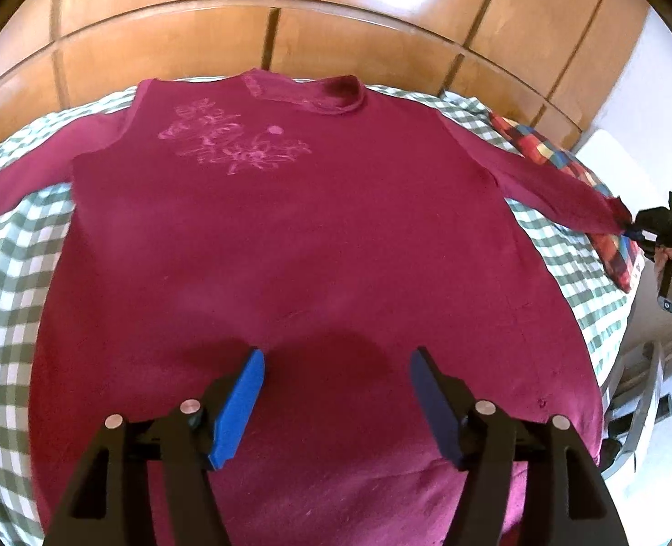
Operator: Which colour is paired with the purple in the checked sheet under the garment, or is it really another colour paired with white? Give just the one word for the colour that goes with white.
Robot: Green
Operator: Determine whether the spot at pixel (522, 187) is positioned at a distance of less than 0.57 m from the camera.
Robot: yes
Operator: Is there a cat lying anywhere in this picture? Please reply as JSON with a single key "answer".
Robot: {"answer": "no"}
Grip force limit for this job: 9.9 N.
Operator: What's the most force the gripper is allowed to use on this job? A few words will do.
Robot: 9.9 N at most
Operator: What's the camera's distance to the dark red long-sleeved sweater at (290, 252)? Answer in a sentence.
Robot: In camera coordinates, the dark red long-sleeved sweater at (290, 252) has a depth of 0.160 m.
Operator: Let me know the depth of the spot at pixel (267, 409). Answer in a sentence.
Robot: The distance between the lens and the spot at pixel (267, 409) is 0.110 m.
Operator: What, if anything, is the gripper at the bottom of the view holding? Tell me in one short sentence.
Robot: It isn't holding anything; its jaws are open over the garment.
